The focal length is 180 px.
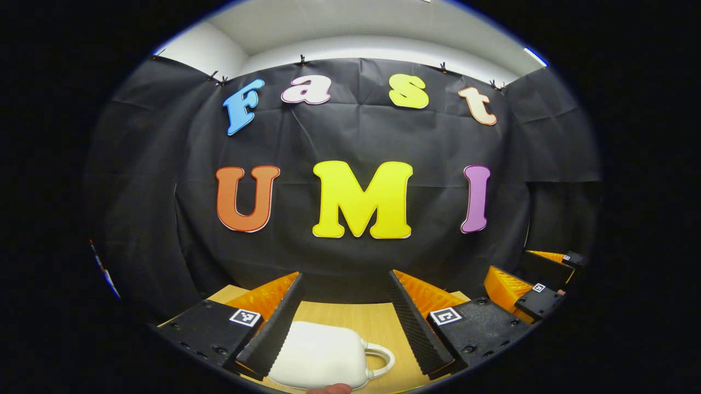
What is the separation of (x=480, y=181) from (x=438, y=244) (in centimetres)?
33.6

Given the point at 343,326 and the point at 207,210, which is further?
the point at 207,210

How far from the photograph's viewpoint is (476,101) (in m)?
0.544

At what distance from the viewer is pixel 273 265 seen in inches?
21.85

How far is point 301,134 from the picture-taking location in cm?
58.0

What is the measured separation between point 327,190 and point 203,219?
22.14 inches

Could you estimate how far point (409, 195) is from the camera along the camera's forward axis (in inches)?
22.49

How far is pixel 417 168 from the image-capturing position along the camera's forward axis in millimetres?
577

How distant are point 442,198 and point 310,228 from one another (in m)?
0.484

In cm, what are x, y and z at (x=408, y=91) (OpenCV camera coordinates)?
(25.8, -53.4, 58.8)

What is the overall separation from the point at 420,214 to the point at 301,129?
1.825ft

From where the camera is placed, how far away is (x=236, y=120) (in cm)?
59.5

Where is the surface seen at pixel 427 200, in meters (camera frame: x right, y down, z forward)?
(0.277, 0.007, 0.571)

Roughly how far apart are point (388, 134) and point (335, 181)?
27.2 centimetres

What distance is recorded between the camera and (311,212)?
1.853 feet

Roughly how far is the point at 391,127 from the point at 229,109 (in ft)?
2.556

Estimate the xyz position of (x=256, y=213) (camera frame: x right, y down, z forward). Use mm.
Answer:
(-339, 59, 563)

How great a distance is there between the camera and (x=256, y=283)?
0.553 metres

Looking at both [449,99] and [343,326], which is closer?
[343,326]

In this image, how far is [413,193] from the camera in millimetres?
572

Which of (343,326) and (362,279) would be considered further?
(362,279)
